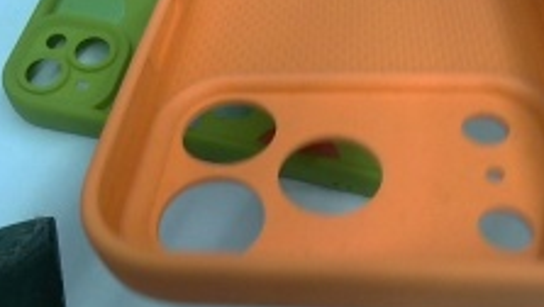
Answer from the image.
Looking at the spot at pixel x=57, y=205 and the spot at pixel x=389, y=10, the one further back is the spot at pixel x=57, y=205.
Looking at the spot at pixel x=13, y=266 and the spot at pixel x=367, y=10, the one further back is the spot at pixel x=367, y=10.
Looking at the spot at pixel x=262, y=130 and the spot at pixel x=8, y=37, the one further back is the spot at pixel x=8, y=37.
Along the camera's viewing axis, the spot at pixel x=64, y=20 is 7.8 inches out.
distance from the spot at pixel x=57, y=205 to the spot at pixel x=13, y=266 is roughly 4.4 inches
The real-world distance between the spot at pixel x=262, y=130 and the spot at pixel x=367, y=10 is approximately 2.3 inches.
